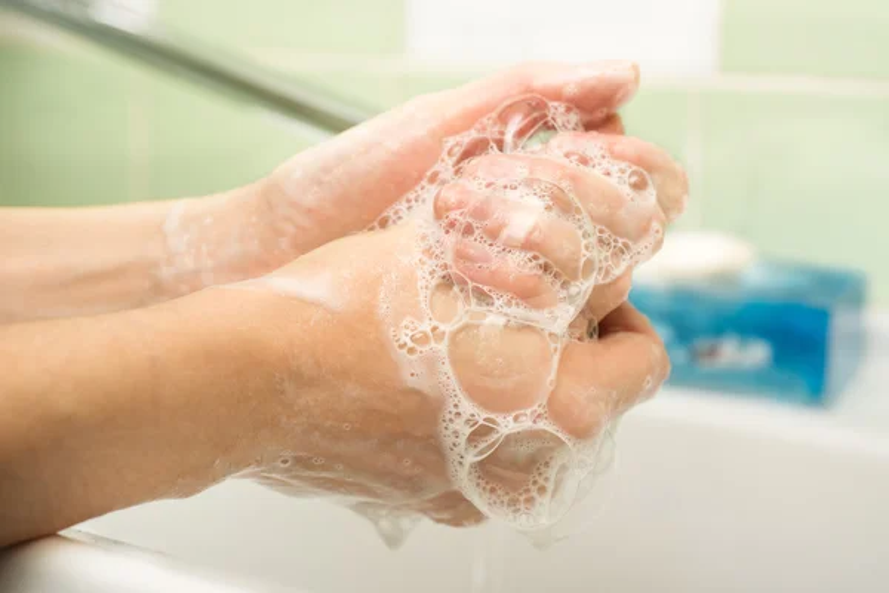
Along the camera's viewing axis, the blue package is 1.146 m out.
